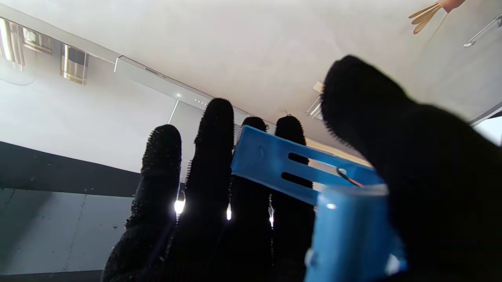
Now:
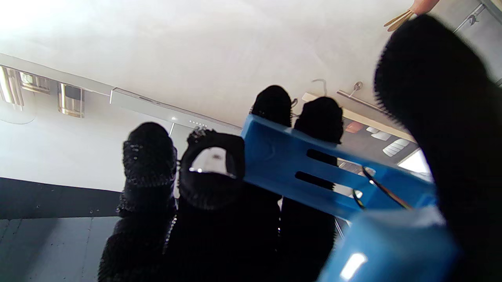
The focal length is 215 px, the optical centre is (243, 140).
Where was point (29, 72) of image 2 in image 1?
[32, 29]
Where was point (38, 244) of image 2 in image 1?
[30, 216]
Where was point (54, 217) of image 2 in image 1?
[48, 190]
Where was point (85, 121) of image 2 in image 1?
[87, 88]
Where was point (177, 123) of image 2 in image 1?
[181, 101]
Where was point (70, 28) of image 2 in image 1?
out of view
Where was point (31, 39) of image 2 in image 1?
out of view
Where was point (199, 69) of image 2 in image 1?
[210, 44]
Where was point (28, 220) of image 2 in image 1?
[21, 191]
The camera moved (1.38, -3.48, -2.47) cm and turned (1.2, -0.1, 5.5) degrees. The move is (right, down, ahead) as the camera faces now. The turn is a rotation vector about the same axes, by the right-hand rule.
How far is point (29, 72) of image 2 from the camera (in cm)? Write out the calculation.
In image 1: (32, 29)
Lens distortion: too large to triangulate
Depth ≈ 52.7 cm
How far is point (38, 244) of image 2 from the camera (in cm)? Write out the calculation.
In image 1: (30, 216)
Lens distortion: too large to triangulate
Depth ≈ 163.7 cm
